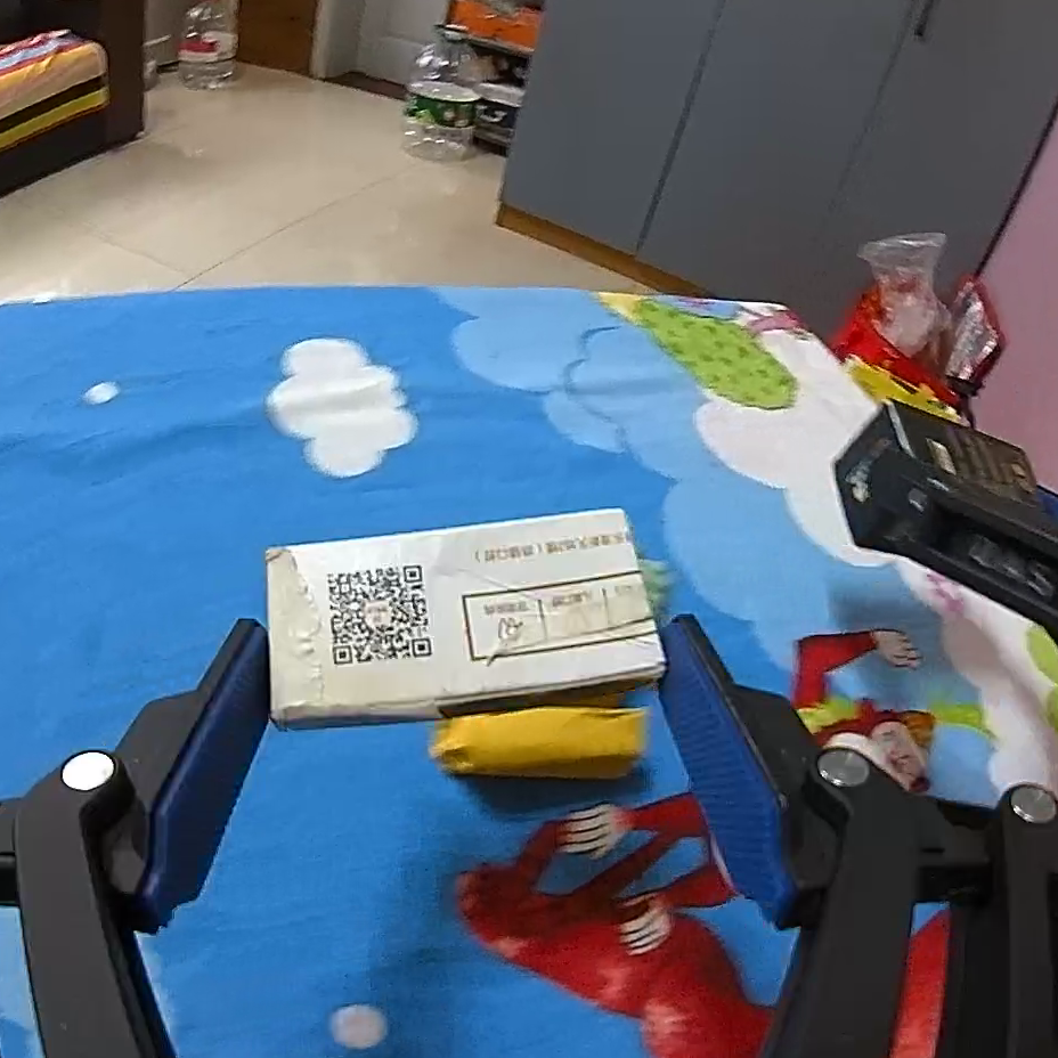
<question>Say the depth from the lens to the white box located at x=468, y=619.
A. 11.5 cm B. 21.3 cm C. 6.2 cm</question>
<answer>A. 11.5 cm</answer>
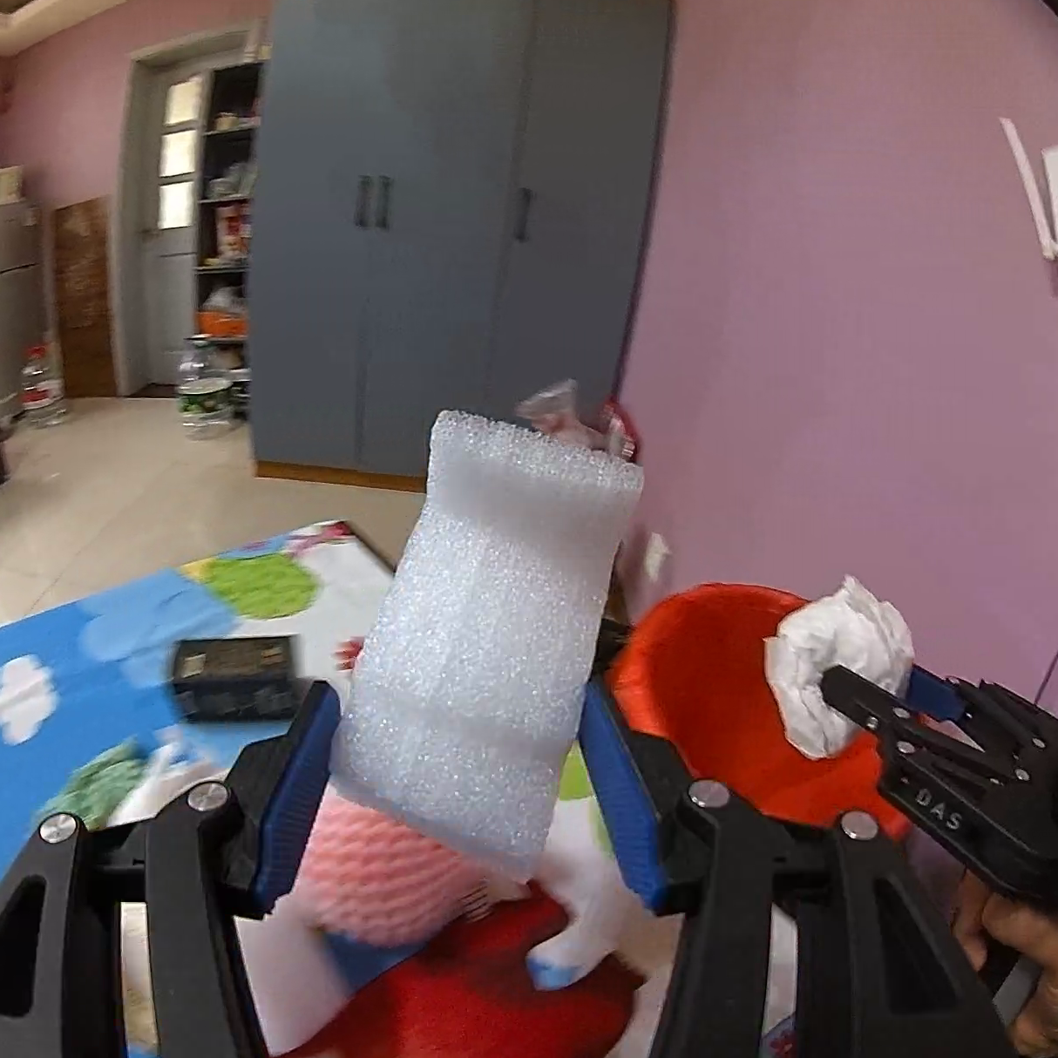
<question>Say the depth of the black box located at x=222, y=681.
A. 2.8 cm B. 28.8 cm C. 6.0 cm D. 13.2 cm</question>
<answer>B. 28.8 cm</answer>
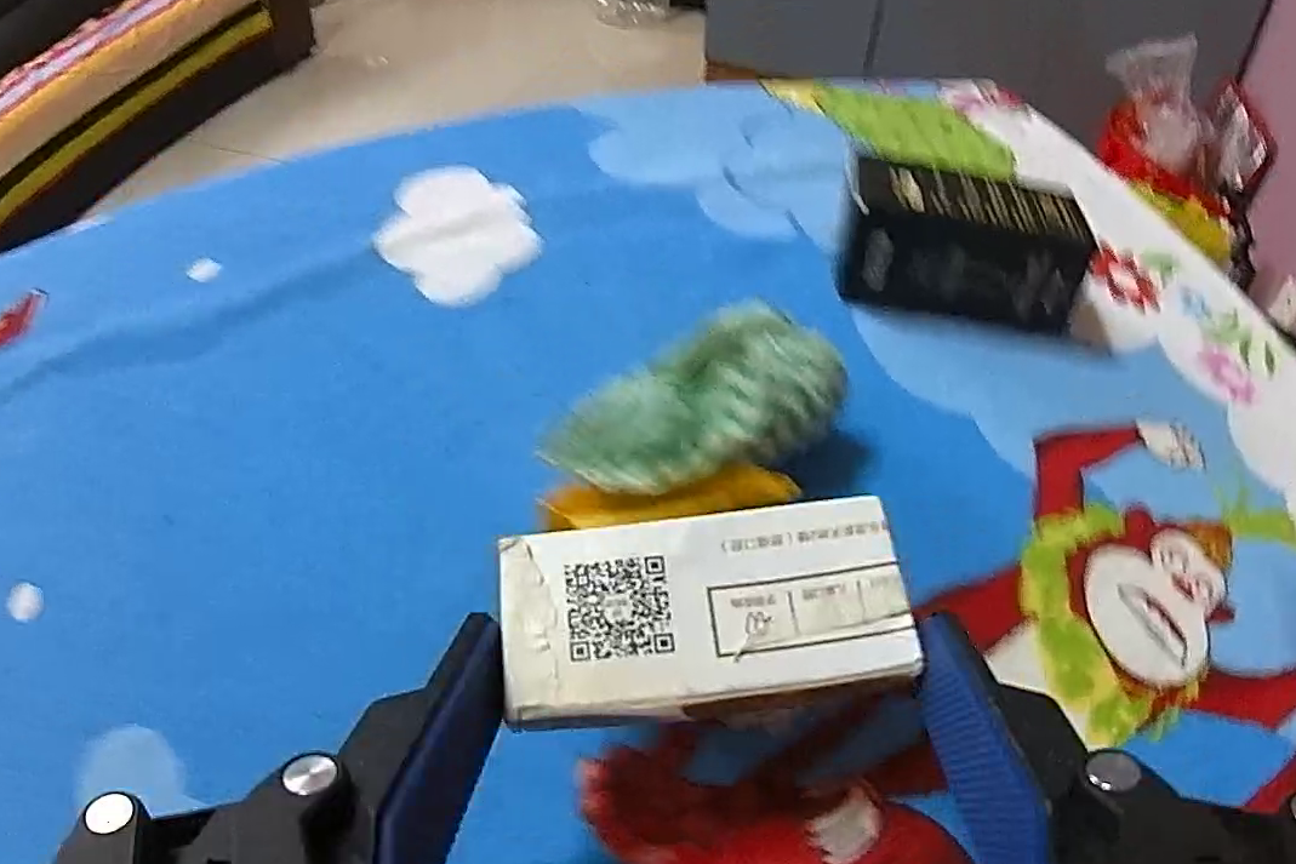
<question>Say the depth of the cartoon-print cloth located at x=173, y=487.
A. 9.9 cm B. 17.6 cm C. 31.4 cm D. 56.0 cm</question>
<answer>B. 17.6 cm</answer>
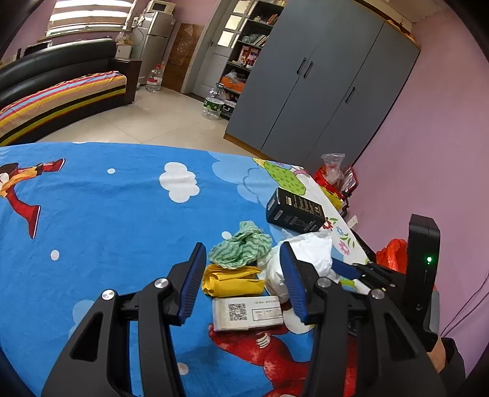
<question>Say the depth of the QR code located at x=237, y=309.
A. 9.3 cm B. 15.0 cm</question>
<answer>B. 15.0 cm</answer>
